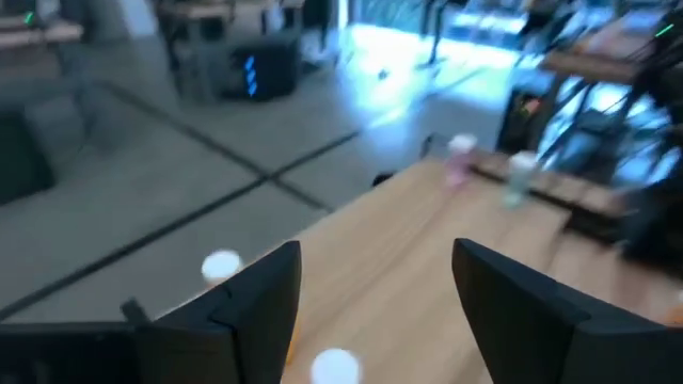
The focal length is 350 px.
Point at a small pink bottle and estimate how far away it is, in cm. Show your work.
Location: (463, 143)
Edges: (452, 187), (464, 135)
Apparent size = sqrt((464 - 452)^2 + (187 - 135)^2) = 53 px
Real size ≈ 6.7 cm
Depth = focal length * real size / apparent size = 350 * 6.7 / 53 = 44.2 cm
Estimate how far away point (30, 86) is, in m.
2.309
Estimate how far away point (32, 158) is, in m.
2.081
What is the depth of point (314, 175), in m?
2.287
